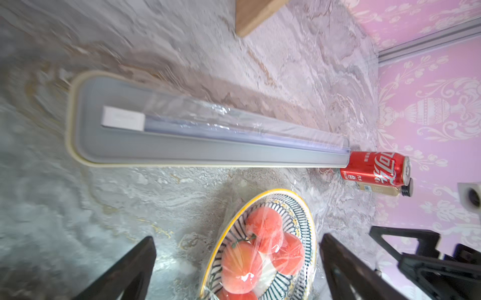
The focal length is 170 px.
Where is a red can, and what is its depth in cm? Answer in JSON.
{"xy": [378, 168], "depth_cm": 33.5}
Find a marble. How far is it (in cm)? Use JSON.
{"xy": [298, 73], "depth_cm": 31.1}
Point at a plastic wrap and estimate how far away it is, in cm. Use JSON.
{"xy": [261, 264], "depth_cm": 18.9}
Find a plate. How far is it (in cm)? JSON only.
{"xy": [278, 286], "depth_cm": 26.9}
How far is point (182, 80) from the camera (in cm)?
18.6
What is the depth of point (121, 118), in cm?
9.8
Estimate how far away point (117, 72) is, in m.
0.152
